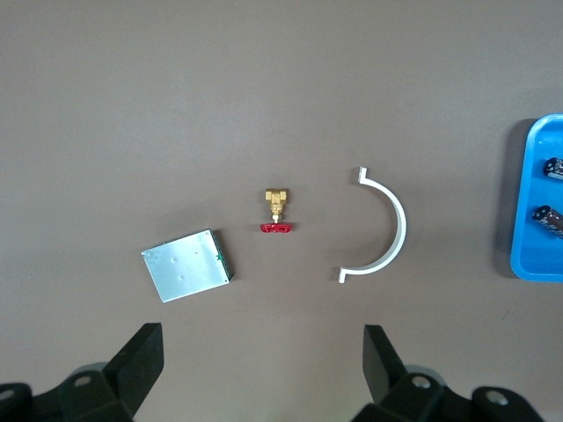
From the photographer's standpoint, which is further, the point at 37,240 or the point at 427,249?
the point at 37,240

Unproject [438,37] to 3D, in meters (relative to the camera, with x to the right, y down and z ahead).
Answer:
(0.239, -0.275, 0.524)

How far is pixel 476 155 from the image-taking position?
1.809ft

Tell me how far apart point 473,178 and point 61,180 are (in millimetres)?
715

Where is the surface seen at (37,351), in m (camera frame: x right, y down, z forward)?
(-0.491, 0.272, 0.673)

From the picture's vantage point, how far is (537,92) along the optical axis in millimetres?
528

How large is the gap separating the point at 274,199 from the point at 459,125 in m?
0.321

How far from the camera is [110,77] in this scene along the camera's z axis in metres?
0.570

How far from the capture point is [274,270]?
61.2 centimetres

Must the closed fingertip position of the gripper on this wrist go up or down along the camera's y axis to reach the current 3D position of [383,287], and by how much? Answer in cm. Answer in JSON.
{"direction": "down", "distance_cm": 6.6}

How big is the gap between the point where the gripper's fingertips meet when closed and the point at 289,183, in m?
0.434

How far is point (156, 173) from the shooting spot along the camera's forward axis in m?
0.594

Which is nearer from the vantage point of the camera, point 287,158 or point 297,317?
point 287,158

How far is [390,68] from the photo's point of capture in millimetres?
537

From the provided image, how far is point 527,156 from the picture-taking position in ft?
1.691

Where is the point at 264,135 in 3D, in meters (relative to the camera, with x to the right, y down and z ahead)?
(-0.033, -0.132, 0.570)

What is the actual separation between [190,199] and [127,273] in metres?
0.190

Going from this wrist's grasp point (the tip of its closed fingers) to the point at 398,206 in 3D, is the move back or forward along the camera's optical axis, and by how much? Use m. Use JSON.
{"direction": "forward", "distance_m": 0.387}

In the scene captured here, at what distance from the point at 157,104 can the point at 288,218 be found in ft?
0.966

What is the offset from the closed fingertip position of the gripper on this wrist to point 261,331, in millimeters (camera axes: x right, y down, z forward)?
(-32, 156, 470)

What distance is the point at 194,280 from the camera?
586 millimetres

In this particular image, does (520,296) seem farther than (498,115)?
Yes

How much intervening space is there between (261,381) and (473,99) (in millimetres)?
620

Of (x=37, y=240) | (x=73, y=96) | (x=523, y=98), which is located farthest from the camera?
(x=37, y=240)

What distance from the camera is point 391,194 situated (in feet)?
1.797

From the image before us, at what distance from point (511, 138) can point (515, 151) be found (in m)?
0.023

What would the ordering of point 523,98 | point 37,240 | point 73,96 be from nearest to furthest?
point 523,98
point 73,96
point 37,240
